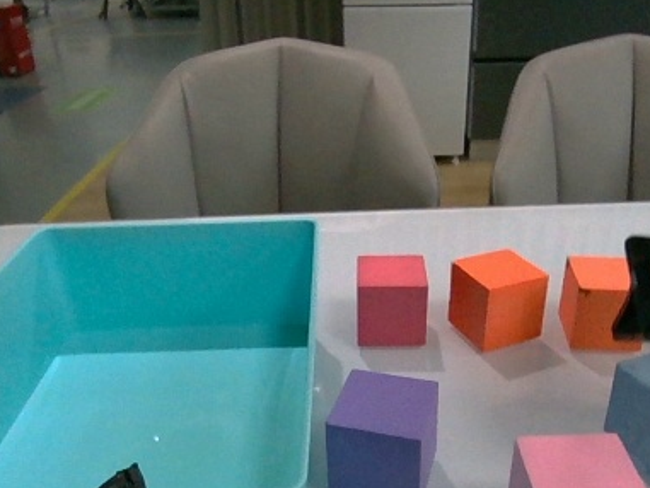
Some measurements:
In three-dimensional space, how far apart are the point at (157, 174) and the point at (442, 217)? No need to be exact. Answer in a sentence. My estimate is 42 cm.
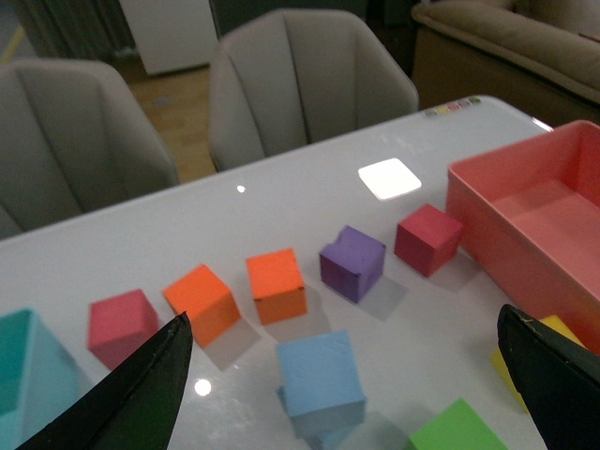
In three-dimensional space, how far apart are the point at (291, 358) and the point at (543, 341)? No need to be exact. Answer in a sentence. My estimate is 25 cm.
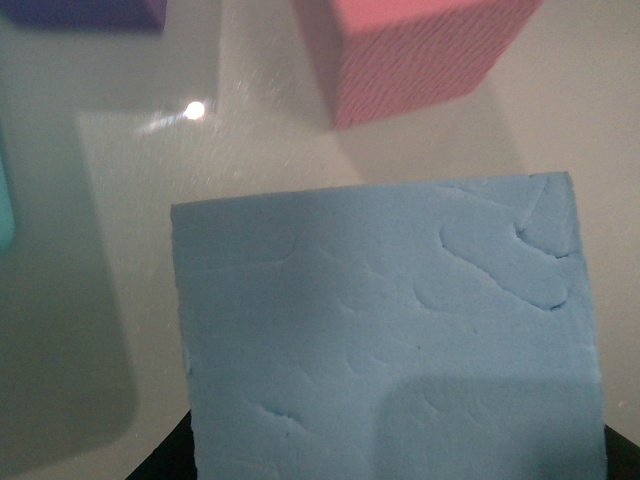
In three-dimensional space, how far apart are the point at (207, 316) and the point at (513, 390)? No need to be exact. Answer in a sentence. My estimate is 5 cm.
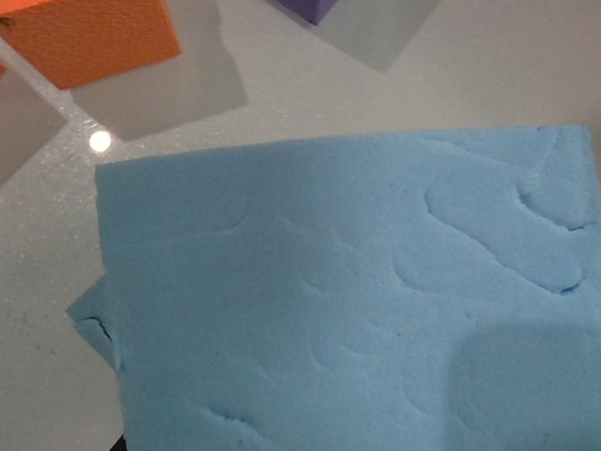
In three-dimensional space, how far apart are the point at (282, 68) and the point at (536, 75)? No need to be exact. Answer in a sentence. My estimate is 12 cm.
